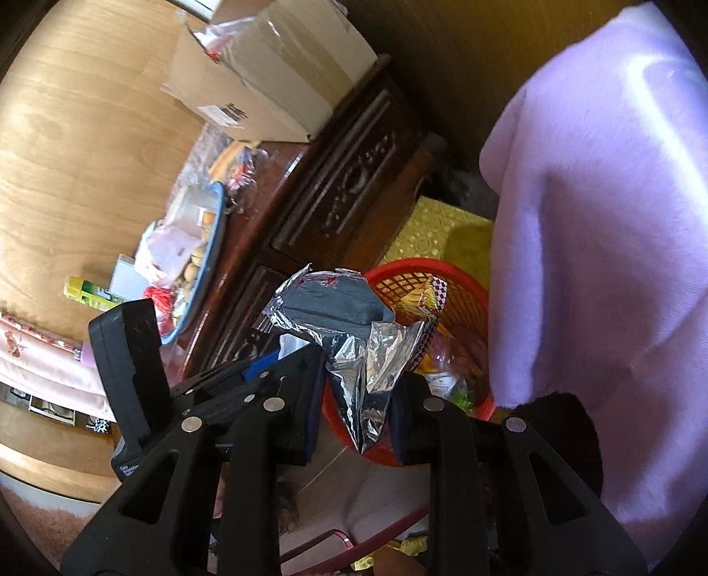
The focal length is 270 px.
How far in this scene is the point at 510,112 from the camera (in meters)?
0.110

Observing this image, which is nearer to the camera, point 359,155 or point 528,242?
point 528,242

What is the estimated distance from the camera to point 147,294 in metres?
0.378

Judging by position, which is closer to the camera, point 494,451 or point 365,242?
point 494,451

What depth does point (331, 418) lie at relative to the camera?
0.879 ft

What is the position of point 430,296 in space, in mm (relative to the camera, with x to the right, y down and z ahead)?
(32, 6, 113)

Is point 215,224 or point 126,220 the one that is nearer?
point 215,224

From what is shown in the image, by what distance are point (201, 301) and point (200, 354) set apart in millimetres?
93

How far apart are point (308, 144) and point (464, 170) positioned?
1.391 ft

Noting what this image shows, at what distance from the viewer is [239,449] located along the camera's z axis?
5.4 centimetres

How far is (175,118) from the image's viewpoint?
0.487m

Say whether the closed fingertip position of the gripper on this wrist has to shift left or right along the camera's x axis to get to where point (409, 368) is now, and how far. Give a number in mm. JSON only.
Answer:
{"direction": "right", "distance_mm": 19}

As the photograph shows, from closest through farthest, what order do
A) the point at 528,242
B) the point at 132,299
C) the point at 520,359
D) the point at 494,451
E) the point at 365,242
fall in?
the point at 494,451 → the point at 528,242 → the point at 520,359 → the point at 365,242 → the point at 132,299

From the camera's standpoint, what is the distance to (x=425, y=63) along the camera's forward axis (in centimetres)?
33.5

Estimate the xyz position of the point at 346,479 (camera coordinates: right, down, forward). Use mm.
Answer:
(-23, 517, 585)

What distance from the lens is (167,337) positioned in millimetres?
369

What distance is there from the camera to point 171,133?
501 millimetres

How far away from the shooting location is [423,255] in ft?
1.546

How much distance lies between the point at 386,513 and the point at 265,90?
0.834m

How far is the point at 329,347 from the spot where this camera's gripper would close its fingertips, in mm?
32

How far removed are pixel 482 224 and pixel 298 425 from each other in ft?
1.448

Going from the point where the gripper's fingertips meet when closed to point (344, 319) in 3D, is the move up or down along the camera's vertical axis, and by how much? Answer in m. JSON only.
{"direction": "up", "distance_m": 0.023}

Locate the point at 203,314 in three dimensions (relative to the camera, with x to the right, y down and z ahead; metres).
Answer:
(-0.223, 0.047, 0.356)

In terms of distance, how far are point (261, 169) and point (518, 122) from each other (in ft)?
1.242

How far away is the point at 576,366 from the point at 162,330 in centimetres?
54.2

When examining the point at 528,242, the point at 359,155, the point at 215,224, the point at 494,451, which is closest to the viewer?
the point at 494,451

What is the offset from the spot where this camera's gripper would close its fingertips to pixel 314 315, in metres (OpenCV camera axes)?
(-0.017, -0.024, -0.025)
